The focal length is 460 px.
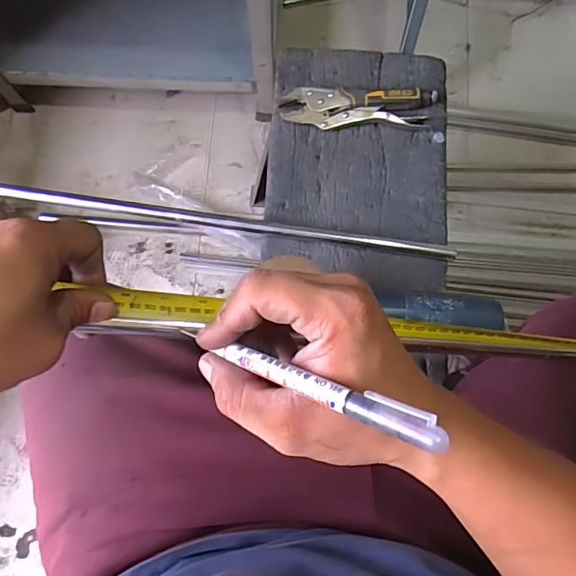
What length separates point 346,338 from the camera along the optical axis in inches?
8.63

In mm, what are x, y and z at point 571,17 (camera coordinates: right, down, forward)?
(670, -638, 1095)

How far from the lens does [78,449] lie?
432mm

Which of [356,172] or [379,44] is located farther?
[379,44]

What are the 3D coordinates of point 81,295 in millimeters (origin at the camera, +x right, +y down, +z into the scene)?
(-129, 4, 290)

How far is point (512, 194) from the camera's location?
3.647ft

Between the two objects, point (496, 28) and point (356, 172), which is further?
point (496, 28)

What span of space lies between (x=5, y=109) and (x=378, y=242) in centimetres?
95.7

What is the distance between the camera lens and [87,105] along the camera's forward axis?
1.071m

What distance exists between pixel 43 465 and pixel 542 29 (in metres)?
1.330

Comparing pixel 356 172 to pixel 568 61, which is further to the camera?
pixel 568 61

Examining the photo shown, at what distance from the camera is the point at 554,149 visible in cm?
107.7

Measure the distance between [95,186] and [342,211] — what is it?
26.06 inches

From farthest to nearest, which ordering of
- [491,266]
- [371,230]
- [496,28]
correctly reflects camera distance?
[496,28], [491,266], [371,230]

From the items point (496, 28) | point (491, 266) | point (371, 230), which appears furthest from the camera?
point (496, 28)

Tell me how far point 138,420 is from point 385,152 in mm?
468

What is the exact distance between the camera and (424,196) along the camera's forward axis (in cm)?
63.4

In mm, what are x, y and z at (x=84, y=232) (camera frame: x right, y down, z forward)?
(-118, -32, 270)

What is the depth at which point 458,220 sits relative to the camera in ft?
3.305

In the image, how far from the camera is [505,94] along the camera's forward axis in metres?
1.107

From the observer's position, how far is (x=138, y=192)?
105.6 cm

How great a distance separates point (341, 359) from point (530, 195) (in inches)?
42.14

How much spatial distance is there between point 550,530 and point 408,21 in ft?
2.945
